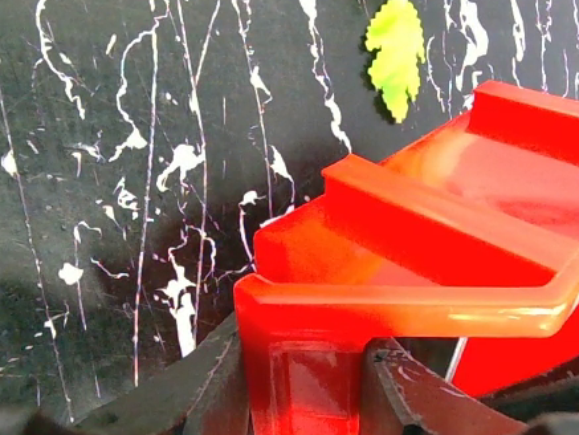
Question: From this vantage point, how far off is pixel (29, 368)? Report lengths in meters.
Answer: 0.152

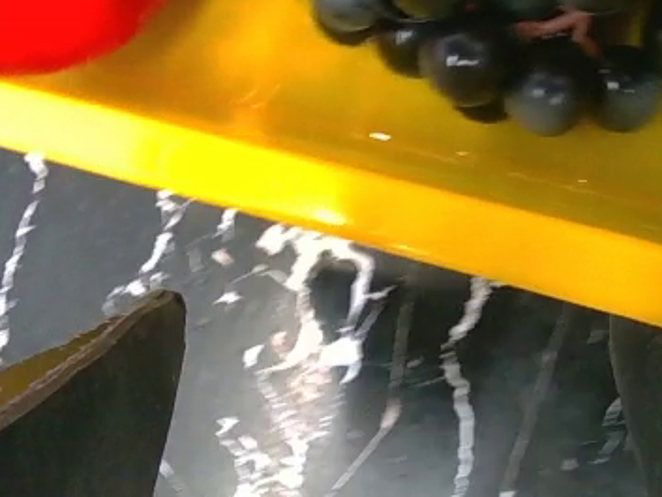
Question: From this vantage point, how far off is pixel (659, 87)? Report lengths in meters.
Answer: 0.133

